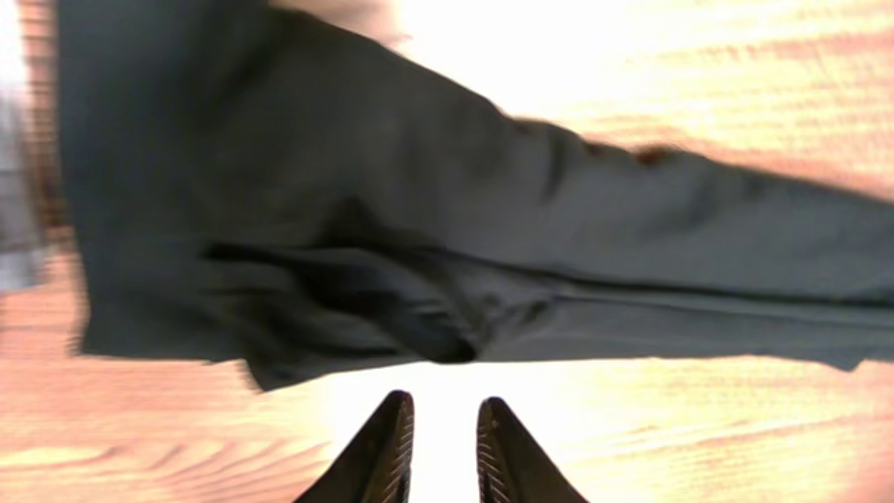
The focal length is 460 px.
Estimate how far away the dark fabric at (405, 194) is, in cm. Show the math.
Physical size ≈ 41.5 cm
Edge pixels: (67, 194), (849, 194)
Apparent size = 849 - 67 = 782 px
Distance = focal length * physical size / apparent size = 460 * 41.5 / 782 = 24.4 cm
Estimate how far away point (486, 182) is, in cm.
23.1
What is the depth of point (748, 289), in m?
0.282
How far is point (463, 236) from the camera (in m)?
0.244
